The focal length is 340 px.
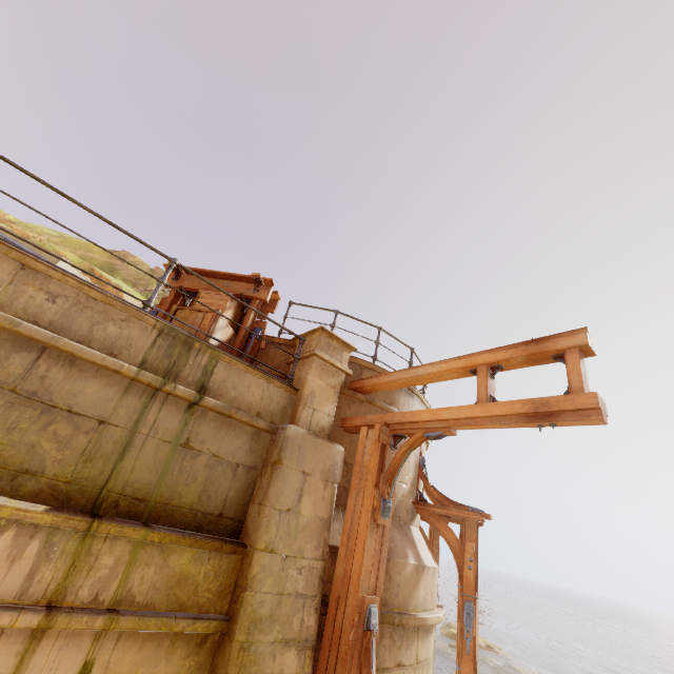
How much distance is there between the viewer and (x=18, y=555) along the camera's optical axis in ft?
9.11

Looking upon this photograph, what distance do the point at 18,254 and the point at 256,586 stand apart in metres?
4.23

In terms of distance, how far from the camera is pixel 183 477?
154 inches

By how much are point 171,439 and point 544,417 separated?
4145mm

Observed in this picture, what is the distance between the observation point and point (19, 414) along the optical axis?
3125 millimetres

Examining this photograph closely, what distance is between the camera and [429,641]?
5.36 m

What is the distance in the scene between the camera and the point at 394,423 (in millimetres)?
4973

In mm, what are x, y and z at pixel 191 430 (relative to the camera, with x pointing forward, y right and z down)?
(4082, -1767, 1129)

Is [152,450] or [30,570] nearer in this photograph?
[30,570]

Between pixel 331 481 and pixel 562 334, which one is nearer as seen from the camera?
pixel 562 334

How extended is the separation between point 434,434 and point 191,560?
315cm

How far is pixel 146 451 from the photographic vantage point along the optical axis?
3.73m

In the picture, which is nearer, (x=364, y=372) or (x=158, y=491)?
(x=158, y=491)

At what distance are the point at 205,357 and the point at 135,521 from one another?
192 cm

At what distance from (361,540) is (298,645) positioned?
124 cm

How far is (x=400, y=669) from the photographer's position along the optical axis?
15.2 ft

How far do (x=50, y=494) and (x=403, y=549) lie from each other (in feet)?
15.6

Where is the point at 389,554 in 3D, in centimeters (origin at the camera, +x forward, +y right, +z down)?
(503, 78, 324)

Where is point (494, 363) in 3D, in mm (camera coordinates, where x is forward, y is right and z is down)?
(4246, 1984, 338)

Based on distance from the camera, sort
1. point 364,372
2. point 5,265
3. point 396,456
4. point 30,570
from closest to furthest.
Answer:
point 30,570
point 5,265
point 396,456
point 364,372

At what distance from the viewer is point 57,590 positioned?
2.88m

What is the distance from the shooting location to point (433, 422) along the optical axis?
4.52 metres

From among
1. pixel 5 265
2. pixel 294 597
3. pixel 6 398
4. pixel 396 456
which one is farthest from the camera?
pixel 396 456
